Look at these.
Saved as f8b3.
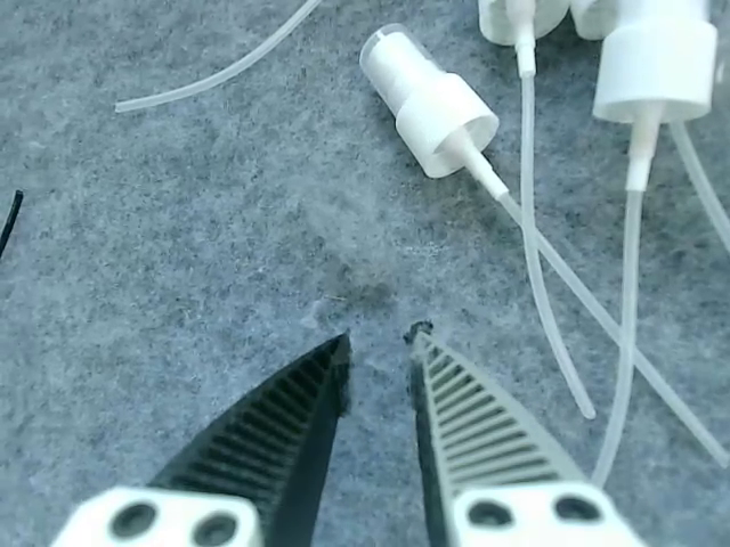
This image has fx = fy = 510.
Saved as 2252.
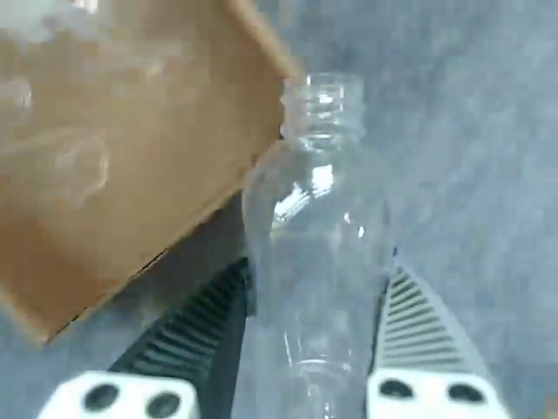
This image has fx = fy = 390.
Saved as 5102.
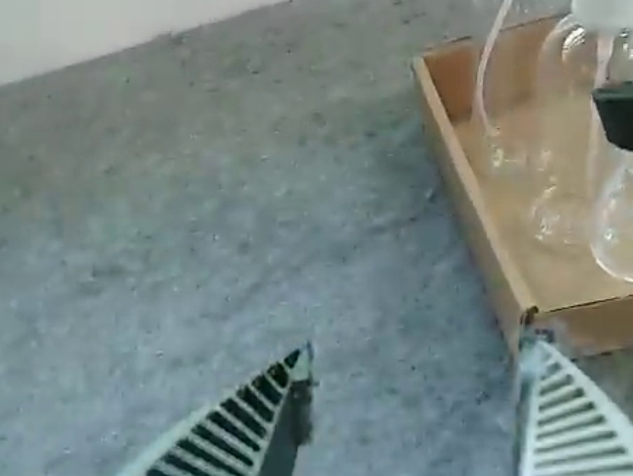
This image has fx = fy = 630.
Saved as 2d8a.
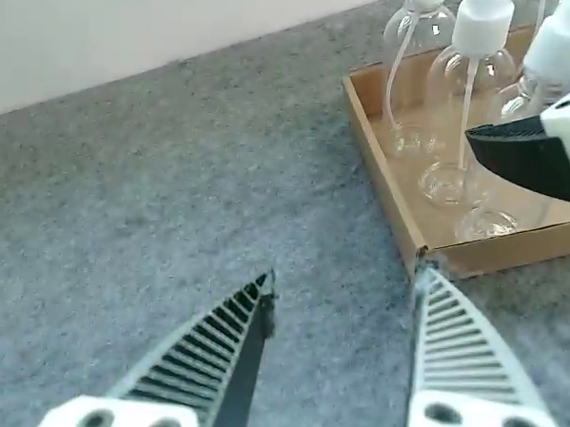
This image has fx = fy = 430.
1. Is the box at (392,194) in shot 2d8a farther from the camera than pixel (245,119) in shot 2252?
yes
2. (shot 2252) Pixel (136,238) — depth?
approx. 20.1 cm
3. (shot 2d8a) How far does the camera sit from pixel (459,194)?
approx. 27.1 cm
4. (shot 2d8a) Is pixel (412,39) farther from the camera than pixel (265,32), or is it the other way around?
pixel (265,32)
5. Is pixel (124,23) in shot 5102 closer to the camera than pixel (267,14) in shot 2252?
no
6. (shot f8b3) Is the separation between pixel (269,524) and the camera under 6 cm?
no
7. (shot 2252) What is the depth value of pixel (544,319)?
approx. 20.2 cm
